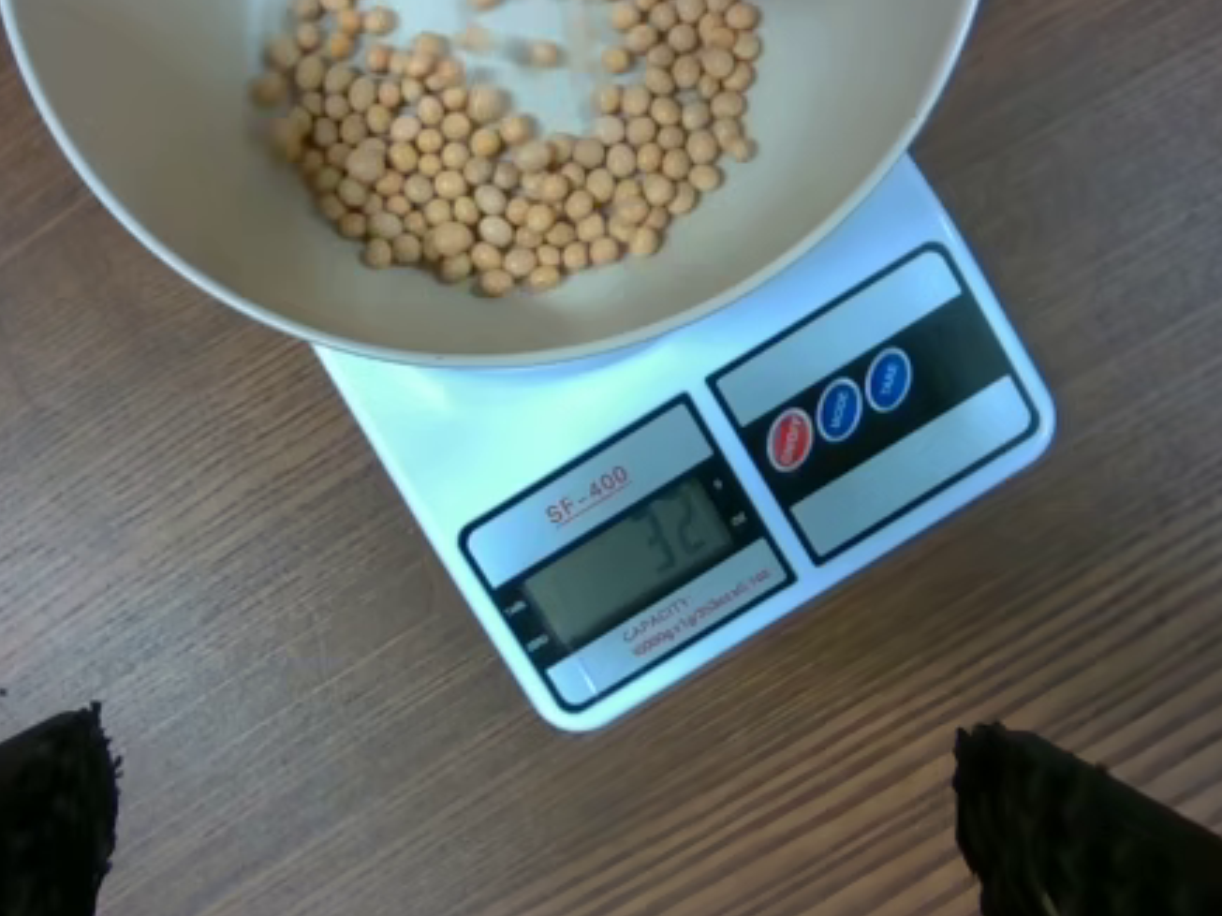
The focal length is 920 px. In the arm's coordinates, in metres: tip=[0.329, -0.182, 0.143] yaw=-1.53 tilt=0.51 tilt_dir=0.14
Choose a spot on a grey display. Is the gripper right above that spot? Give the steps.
Grey display: at (664, 540)
Going straight down, the gripper lands at: (582, 607)
Offset right in the image ≈ 0.021 m
Offset up in the image ≈ 0.017 m
Image right, in the arm's axes = (cos(yaw), sin(yaw)) = (cos(-1.53), sin(-1.53)) = (0.041, -0.999)
Image up, in the arm's axes = (-sin(yaw), cos(yaw)) = (0.999, 0.041)
Move = offset right · image right + offset up · image up = 0.021 · (0.041, -0.999) + 0.017 · (0.999, 0.041) = (0.018, -0.020) m
Target = tip + move = (0.329, -0.182) + (0.018, -0.020) = (0.347, -0.202) m
Distance to move = √(0.018² + (-0.020)²) = 0.027 m
Lined up (within 0.02 m)? 0.027 ≥ 0.02, so no
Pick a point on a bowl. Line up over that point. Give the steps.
Bowl: at (141, 18)
Going straight down, the gripper lands at: (582, 607)
Offset right in the image ≈ -0.086 m
Offset up in the image ≈ 0.122 m
Image right, in the arm's axes = (cos(yaw), sin(yaw)) = (cos(-1.53), sin(-1.53)) = (0.041, -0.999)
Image up, in the arm's axes = (-sin(yaw), cos(yaw)) = (0.999, 0.041)
Move = offset right · image right + offset up · image up = -0.086 · (0.041, -0.999) + 0.122 · (0.999, 0.041) = (0.118, 0.091) m
Target = tip + move = (0.329, -0.182) + (0.118, 0.091) = (0.447, -0.091) m
Distance to move = √(0.118² + 0.091²) = 0.149 m
Already lined up (within 0.02 m)? 0.149 ≥ 0.02, so no
